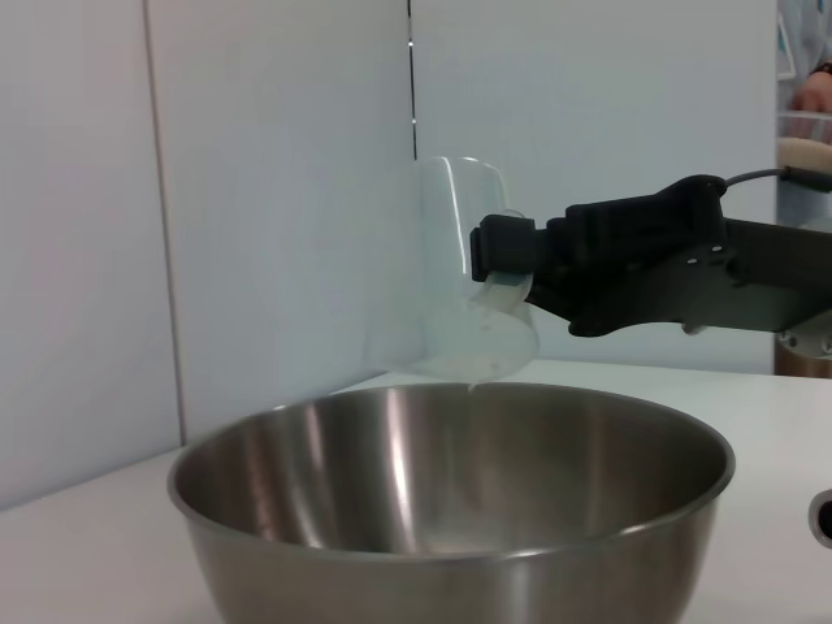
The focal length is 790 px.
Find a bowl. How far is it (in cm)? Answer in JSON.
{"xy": [449, 488], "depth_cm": 42.3}
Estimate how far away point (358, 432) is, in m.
0.424
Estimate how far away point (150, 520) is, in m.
0.498
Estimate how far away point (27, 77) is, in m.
0.526
